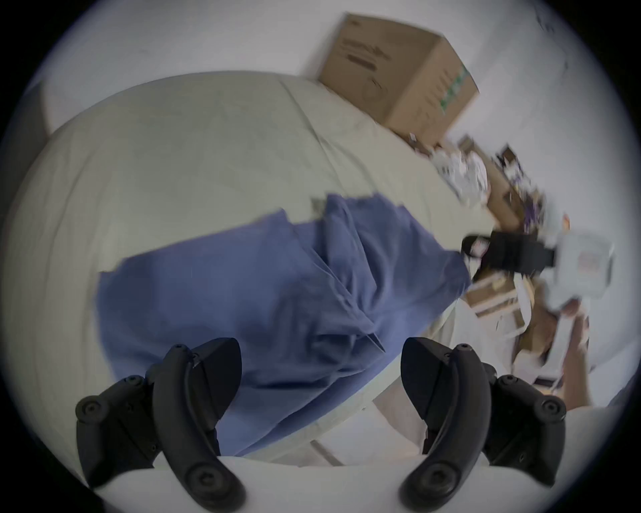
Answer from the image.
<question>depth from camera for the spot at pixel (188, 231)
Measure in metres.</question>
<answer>0.166</answer>
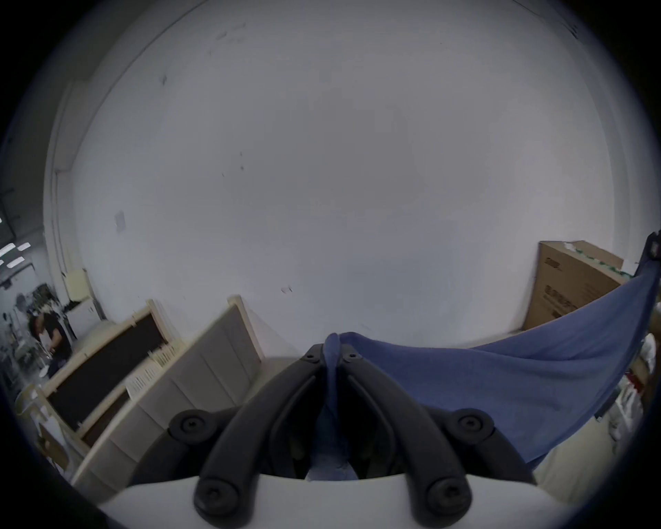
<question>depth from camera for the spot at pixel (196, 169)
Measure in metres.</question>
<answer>0.709</answer>
